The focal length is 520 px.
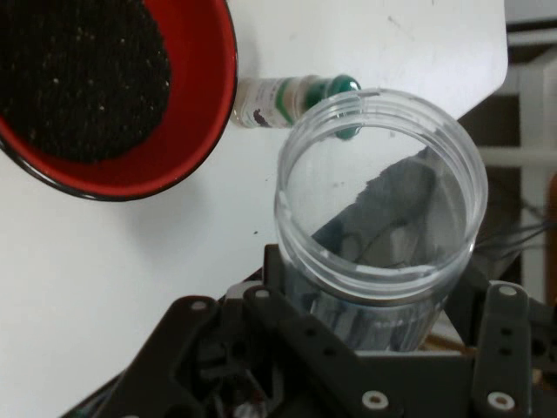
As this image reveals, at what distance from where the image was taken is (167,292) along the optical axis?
0.384m

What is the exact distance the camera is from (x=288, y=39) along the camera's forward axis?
0.435 metres

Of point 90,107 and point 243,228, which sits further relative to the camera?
point 243,228

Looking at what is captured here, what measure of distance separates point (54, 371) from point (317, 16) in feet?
1.117

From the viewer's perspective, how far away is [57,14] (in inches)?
10.76

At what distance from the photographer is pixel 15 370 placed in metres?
0.314

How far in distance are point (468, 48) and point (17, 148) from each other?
0.554 metres

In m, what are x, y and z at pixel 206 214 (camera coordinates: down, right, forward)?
(0.005, -0.055, 0.399)

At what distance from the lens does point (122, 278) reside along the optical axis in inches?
14.02

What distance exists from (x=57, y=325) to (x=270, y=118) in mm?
194

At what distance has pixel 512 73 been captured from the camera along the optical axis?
1066 millimetres

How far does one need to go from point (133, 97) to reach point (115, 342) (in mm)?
166

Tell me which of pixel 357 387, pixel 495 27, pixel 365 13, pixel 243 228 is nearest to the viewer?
pixel 357 387

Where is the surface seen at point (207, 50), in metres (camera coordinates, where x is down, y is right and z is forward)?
(-0.098, -0.044, 0.326)

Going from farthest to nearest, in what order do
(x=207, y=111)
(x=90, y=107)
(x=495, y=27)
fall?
(x=495, y=27) → (x=207, y=111) → (x=90, y=107)

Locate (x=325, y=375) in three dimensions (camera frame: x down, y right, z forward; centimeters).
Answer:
(3.2, 0.9, 10.0)

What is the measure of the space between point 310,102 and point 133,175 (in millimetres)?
122

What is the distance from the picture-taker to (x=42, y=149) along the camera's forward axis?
0.917 ft

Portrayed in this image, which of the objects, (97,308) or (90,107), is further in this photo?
(97,308)

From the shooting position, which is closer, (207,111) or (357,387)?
(357,387)

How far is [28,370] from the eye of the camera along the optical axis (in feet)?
1.049

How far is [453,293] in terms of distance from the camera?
0.550 ft

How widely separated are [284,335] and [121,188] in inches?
7.59
